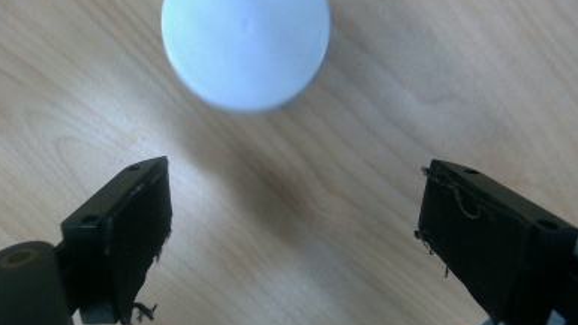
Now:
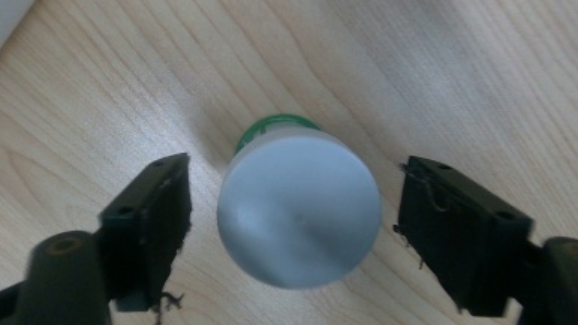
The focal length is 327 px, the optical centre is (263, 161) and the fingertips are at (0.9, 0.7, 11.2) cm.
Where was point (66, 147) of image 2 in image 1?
[24, 46]
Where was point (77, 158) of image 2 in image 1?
[36, 58]
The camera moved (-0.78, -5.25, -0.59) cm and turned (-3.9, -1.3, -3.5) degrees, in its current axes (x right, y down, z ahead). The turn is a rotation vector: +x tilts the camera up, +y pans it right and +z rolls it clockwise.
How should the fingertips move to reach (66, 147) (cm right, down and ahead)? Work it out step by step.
Match in image 1: (24, 46)
Lens distortion: small
With the camera's turn undone = (24, 46) rotated by (3.9, 1.3, 3.5) degrees = (37, 8)
Parallax in y = 8 - 147 = -139 px
Pixels from centre = 8 - 161 = -153 px
Depth = (focal length * move down - pixels from centre * move ahead) / parallax = (327 * (-5.25) - (-153) * (-0.59)) / (-139) = (-1716.75 - 90.27) / (-139) = -1807.02 / (-139) = 13.0 cm
Right of the camera = (x - centre x) * depth / focal length = (66 - 263) * 13.0 / 327 = -7.8 cm
Down from the camera = (y - centre y) * depth / focal length = (147 - 161) * 13.0 / 327 = -0.6 cm
From the fingertips = (right, down, depth) - fingertips = (-7.8, -0.6, 13.0) - (0.9, 0.7, 11.2) = (-8.7, -1.3, 1.8) cm
If I closed now, would that point be between the fingertips? no
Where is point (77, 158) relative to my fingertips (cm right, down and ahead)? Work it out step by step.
Match in image 1: (36, 58)
Lens distortion: small
With the camera's turn undone = (36, 58) rotated by (3.9, 1.3, 3.5) degrees = (49, 21)
Parallax in y = 21 - 158 = -137 px
Pixels from centre = 21 - 161 = -140 px
Depth = (focal length * move down - pixels from centre * move ahead) / parallax = (327 * (-5.25) - (-140) * (-0.59)) / (-137) = (-1716.75 - 82.6) / (-137) = -1799.35 / (-137) = 13.1 cm
Right of the camera = (x - centre x) * depth / focal length = (77 - 263) * 13.1 / 327 = -7.5 cm
Down from the camera = (y - centre y) * depth / focal length = (158 - 161) * 13.1 / 327 = -0.1 cm
From the fingertips = (right, down, depth) - fingertips = (-7.5, -0.1, 13.1) - (0.9, 0.7, 11.2) = (-8.4, -0.8, 1.9) cm
If I closed now, would that point be between the fingertips? no
